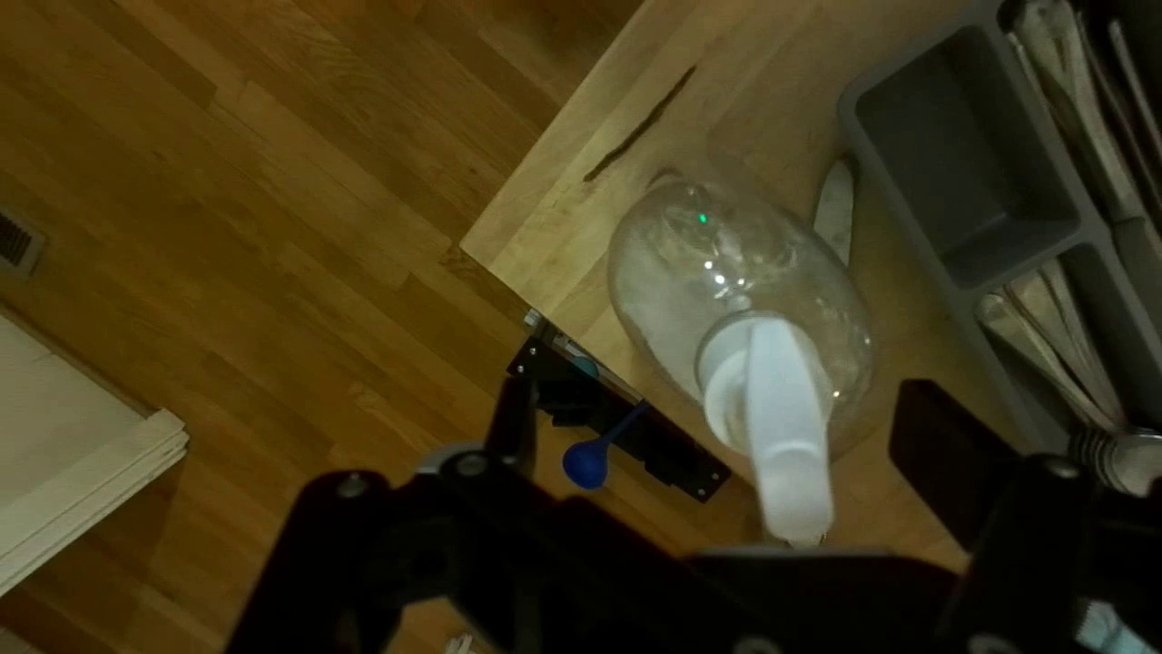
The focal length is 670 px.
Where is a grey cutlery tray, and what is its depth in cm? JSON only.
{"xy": [954, 137], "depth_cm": 34.0}
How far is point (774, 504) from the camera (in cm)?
12.5
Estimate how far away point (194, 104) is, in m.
1.319
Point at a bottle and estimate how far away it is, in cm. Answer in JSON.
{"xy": [740, 310], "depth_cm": 18.0}
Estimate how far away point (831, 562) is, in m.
0.094
